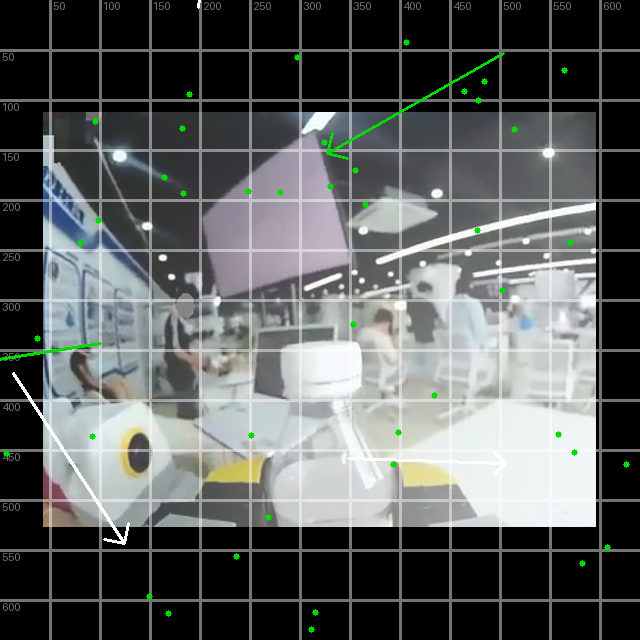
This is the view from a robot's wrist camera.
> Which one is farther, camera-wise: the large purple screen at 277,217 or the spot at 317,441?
the large purple screen at 277,217
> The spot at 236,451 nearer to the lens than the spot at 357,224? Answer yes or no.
yes
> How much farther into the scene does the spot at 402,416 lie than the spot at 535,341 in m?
0.93 metres
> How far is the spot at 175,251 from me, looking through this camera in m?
4.11 metres
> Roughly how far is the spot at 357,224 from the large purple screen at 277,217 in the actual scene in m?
3.00 metres
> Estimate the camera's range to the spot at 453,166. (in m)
2.33 metres
